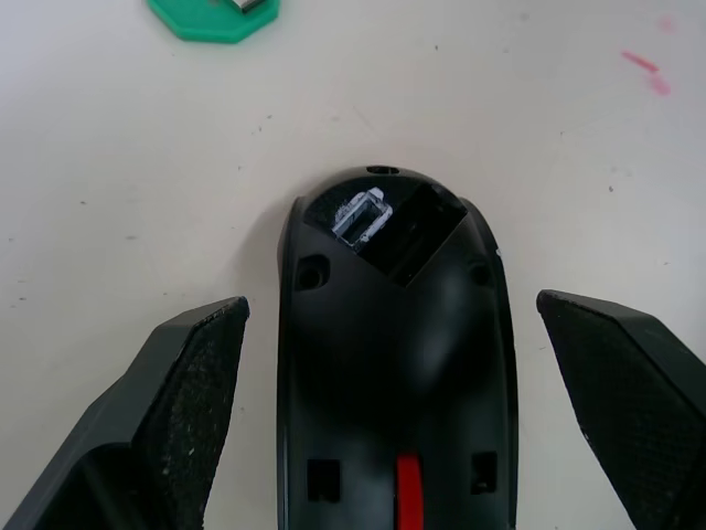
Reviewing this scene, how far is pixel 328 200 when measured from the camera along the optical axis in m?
0.116

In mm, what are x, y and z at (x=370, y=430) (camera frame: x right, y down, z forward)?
(3, 36, 93)

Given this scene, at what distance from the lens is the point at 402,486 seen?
0.089 metres

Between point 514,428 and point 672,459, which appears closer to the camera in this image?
point 672,459

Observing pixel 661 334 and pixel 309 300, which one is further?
pixel 309 300

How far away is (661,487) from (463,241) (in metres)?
0.064

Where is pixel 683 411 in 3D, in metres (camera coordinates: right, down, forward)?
(0.046, 0.021, 0.060)

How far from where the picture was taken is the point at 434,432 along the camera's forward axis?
0.095 m

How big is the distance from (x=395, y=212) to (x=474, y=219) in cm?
2.2

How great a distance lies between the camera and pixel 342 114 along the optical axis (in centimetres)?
14.5

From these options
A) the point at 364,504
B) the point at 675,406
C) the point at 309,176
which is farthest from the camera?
the point at 309,176

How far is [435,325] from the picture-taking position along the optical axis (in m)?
0.102

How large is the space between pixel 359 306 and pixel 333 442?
0.100 ft

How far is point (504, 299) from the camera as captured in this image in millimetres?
108

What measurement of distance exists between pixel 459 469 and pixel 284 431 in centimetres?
3.9

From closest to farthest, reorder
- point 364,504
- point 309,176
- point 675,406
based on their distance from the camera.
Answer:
point 675,406 < point 364,504 < point 309,176

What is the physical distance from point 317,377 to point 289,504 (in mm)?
26

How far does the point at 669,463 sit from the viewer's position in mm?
62

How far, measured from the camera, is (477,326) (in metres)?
0.103

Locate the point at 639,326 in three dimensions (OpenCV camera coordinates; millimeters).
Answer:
(48, 11, 73)

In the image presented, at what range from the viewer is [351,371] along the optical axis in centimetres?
9.7

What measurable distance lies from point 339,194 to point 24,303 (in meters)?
0.093

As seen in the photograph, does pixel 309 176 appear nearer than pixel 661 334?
No
